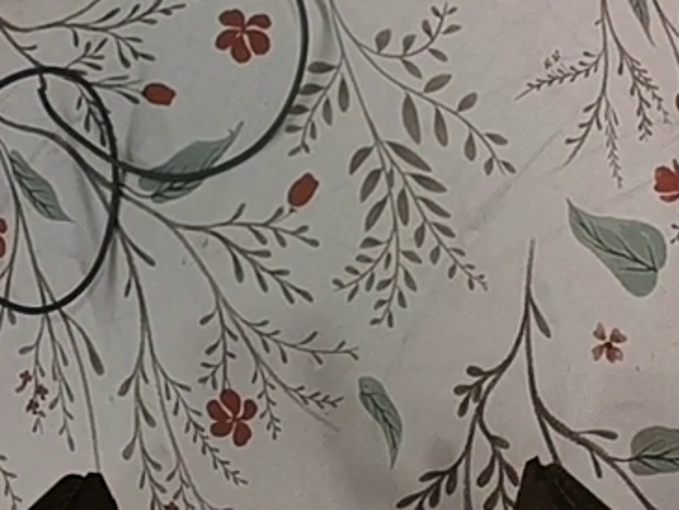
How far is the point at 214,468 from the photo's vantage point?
0.161 meters

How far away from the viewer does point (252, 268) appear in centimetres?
16.5

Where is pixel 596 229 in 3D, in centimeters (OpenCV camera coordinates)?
(7.0, -0.6, 16.4)

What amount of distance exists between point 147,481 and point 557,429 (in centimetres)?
11.1

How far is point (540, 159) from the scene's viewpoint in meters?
0.166

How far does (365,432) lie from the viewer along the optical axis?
161mm

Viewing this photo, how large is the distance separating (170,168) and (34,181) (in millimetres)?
42

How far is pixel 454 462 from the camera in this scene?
0.161 metres

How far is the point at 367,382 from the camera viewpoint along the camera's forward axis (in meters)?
0.162

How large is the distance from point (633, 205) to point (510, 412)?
0.216 ft

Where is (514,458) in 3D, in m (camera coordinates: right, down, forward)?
(0.047, 0.055, 0.160)

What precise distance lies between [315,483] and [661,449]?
0.318 feet

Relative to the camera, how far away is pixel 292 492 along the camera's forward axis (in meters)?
0.161

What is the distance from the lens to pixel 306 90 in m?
0.168

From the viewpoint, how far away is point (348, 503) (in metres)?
0.160

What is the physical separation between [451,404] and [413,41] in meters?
0.099

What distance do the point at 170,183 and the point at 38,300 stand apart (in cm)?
5.1

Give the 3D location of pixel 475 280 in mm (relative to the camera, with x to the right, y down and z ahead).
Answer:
(35, 7, 164)
